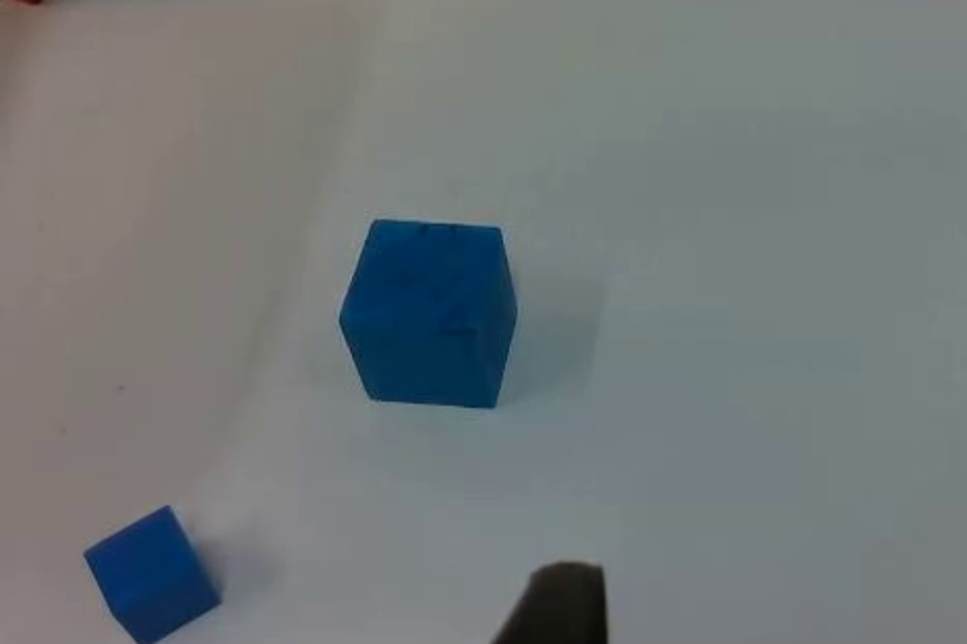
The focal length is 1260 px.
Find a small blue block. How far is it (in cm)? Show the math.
Location: (429, 299)
Edge pixels: (422, 401), (434, 224)
Apparent size = sqrt((434 - 422)**2 + (401 - 224)**2) = 177 px
Actual size ~ 6.6 cm
Depth = focal length * actual size / apparent size = 1260 * 6.6 / 177 = 47.0 cm
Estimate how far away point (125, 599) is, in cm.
39.9
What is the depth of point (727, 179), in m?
0.55
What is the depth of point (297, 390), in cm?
48.1
